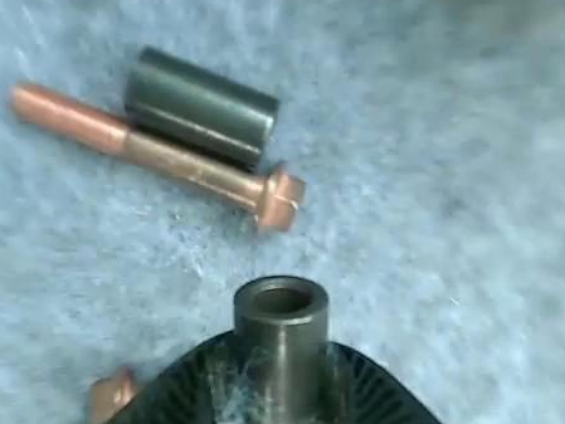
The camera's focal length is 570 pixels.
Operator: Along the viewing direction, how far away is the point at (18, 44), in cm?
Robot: Close to 14.3 cm.
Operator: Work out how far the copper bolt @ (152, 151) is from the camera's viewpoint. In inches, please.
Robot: Approximately 5.5 in.
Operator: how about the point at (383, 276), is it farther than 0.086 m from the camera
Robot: yes
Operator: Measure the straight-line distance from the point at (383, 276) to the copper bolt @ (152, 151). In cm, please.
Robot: 7.0 cm or so.
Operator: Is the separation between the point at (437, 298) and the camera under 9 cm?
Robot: no
